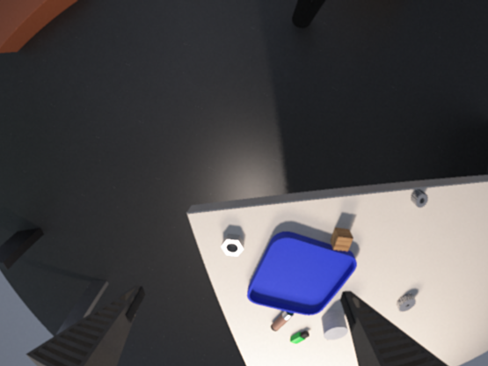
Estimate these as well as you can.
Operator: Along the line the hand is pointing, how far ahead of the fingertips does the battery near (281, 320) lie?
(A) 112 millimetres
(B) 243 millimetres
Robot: (B) 243 millimetres
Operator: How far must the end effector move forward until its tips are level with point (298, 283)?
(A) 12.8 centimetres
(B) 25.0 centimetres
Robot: (B) 25.0 centimetres
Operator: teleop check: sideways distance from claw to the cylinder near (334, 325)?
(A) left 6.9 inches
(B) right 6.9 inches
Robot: (B) right 6.9 inches
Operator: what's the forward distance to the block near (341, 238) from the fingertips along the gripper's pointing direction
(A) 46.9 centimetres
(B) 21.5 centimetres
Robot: (B) 21.5 centimetres
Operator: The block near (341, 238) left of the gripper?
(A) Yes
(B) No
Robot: (B) No
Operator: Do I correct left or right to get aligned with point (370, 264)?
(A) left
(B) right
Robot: (B) right
